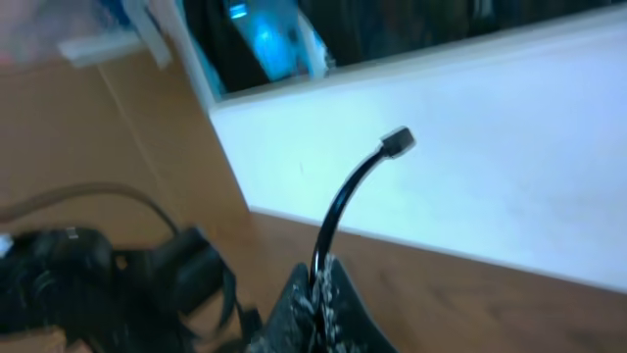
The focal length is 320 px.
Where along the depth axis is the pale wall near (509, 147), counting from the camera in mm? I'd estimate 469 mm.
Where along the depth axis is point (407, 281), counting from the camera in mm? I'd estimate 593 mm.
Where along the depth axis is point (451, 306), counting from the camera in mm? I'd estimate 516 mm.
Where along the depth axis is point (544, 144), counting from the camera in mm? I'd estimate 438 mm.
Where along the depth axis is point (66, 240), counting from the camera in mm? I'd estimate 247 mm.
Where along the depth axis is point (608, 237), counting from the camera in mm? I'd estimate 432 mm.
